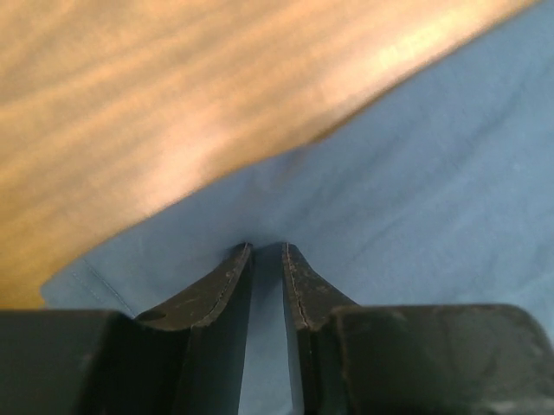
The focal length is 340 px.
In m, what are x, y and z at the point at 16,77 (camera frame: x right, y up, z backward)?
(-0.103, 0.053, -0.132)

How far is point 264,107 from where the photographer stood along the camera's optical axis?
0.141 meters

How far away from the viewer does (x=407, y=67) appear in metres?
0.141

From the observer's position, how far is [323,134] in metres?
0.145

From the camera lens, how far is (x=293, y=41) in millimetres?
136

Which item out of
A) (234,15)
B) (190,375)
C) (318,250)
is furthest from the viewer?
(318,250)

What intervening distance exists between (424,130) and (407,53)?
1.31 inches

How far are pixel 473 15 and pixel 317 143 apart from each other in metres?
0.083

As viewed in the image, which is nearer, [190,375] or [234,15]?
[190,375]

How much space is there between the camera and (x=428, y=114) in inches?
5.73

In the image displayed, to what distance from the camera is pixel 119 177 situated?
143 millimetres

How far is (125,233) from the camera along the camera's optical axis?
0.148 metres

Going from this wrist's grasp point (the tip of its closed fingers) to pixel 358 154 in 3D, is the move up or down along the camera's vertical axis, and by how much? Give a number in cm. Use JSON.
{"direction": "up", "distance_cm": 4.2}

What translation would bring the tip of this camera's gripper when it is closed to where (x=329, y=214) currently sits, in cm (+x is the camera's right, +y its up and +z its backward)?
(2.8, 1.5, -0.3)

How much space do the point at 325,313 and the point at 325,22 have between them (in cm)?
11.5

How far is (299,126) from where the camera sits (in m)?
0.144

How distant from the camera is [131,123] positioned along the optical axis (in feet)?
0.455

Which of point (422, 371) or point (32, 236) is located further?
point (32, 236)

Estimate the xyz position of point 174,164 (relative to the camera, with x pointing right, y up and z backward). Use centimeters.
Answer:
(-4.5, 2.0, -14.4)

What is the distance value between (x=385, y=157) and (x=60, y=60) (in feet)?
0.454

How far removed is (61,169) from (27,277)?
0.175ft

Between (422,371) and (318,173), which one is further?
(318,173)

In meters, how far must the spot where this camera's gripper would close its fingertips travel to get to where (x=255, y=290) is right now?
0.023

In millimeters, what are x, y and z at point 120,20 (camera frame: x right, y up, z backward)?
(-61, 74, -130)

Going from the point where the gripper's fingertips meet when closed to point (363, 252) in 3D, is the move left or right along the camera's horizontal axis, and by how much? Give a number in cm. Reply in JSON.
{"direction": "right", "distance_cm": 4.5}

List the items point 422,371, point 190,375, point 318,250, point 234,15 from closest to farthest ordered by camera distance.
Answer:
point 422,371, point 190,375, point 234,15, point 318,250

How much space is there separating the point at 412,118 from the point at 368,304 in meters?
0.089
